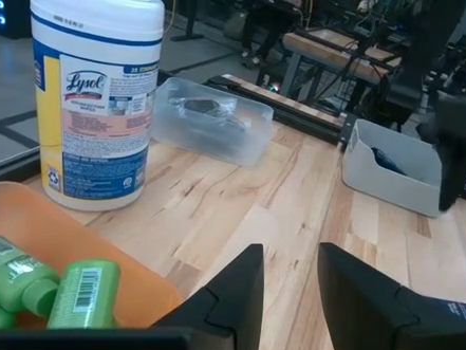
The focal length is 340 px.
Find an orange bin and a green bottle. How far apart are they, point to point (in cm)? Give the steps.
Orange bin: pixel (1, 207), depth ≈ 27.8 cm
Green bottle: pixel (84, 307), depth ≈ 21.7 cm
Offset across the image ≈ 11.7 cm
Depth offset = 27.8 − 21.7 = 6.1 cm
Straight-line distance = √(offset across the image² + depth offset²) = √(11.7² + 6.1²) = 13.2 cm
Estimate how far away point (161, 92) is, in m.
0.53
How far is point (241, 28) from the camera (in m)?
5.18
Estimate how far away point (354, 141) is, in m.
0.59
